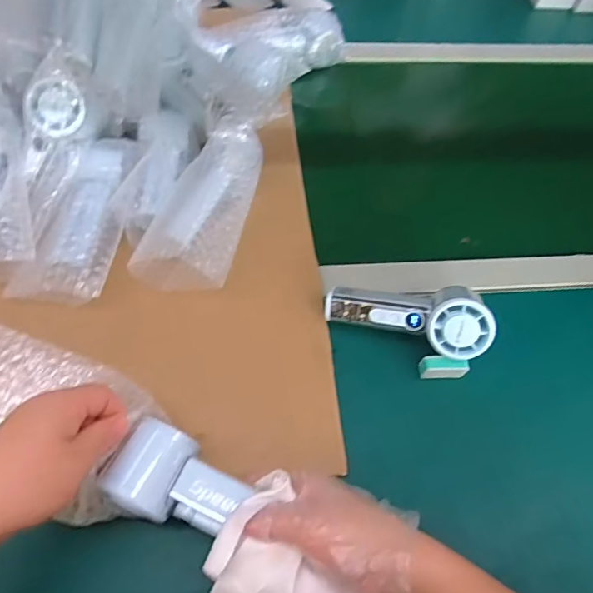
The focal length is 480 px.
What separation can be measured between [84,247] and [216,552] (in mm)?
291

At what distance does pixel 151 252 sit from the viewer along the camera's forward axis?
18.25 inches

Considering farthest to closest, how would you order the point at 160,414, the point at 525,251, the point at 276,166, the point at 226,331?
the point at 525,251 → the point at 276,166 → the point at 226,331 → the point at 160,414

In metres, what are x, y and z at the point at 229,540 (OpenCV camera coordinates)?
(-0.045, 0.162, 0.328)

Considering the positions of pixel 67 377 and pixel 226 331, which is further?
pixel 226 331

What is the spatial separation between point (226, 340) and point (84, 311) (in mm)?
144

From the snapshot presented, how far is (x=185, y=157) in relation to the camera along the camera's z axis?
554 millimetres

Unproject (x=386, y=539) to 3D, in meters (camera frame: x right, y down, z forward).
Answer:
(0.058, 0.157, 0.319)

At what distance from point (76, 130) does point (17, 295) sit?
17.3cm

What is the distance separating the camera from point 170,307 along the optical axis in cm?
48.7

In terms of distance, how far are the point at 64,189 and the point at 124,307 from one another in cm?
13.6

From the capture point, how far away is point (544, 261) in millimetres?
652

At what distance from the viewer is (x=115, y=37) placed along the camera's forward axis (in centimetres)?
52.5

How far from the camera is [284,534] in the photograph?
320 millimetres

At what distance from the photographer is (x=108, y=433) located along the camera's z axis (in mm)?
345

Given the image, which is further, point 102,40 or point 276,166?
point 276,166

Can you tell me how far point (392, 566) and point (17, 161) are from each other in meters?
0.484

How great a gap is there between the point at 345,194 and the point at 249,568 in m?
1.289

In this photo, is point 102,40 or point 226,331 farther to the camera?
point 102,40

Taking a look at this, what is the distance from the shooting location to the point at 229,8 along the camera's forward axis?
80.8 centimetres

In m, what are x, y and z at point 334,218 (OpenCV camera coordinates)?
(0.118, -0.243, 1.498)

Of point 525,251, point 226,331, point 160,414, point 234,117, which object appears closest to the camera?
point 160,414

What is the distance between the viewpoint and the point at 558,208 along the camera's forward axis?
1221 mm
